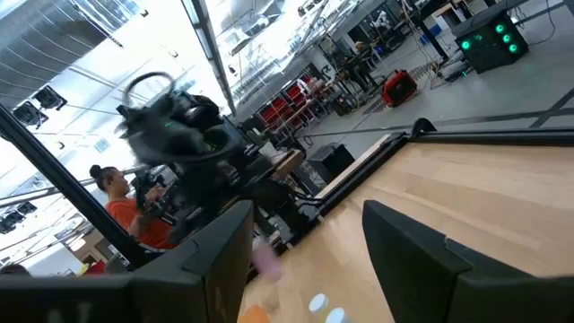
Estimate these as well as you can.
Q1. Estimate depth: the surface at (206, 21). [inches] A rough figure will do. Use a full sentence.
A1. From the lens, the surface at (206, 21) is about 137 inches away.

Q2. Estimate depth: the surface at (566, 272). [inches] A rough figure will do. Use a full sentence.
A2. From the lens, the surface at (566, 272) is about 10 inches away.

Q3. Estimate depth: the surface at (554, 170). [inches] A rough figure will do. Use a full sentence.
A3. From the lens, the surface at (554, 170) is about 14 inches away.

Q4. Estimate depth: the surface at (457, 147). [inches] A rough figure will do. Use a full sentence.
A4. From the lens, the surface at (457, 147) is about 23 inches away.

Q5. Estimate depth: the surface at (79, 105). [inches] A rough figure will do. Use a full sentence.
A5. From the lens, the surface at (79, 105) is about 152 inches away.

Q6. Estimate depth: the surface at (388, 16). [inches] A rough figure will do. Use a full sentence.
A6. From the lens, the surface at (388, 16) is about 206 inches away.

